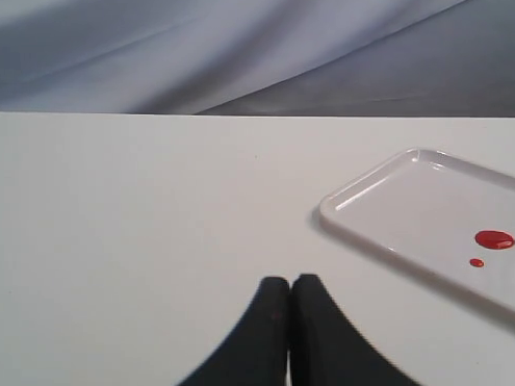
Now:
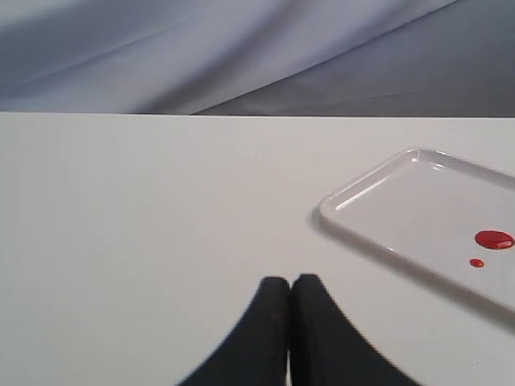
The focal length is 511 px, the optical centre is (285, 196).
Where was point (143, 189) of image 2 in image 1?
[143, 189]
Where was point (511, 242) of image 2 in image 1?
[511, 242]
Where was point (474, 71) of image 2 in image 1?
[476, 72]
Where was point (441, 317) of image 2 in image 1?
[441, 317]
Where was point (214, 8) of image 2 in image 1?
[216, 9]
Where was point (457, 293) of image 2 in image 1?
[457, 293]
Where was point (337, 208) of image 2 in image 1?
[337, 208]
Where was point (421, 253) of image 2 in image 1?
[421, 253]
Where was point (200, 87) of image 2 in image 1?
[201, 88]
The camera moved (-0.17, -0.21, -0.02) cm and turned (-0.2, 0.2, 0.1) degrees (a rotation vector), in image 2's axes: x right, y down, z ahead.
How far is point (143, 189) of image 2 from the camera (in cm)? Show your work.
In image 1: (143, 189)
Lens distortion: small
Without the rotation = (143, 189) rotated by (0.2, -0.2, -0.1) degrees = (141, 187)
Disparity in x = 141 − 143 = -2 px, too small to triangulate
Estimated depth ≈ 53.8 cm
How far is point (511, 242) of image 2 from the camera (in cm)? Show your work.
In image 1: (511, 242)
Lens distortion: small
Without the rotation = (511, 242) rotated by (0.2, -0.2, -0.1) degrees = (509, 240)
Disparity in x = 509 − 511 = -2 px, too small to triangulate
Estimated depth ≈ 45.1 cm
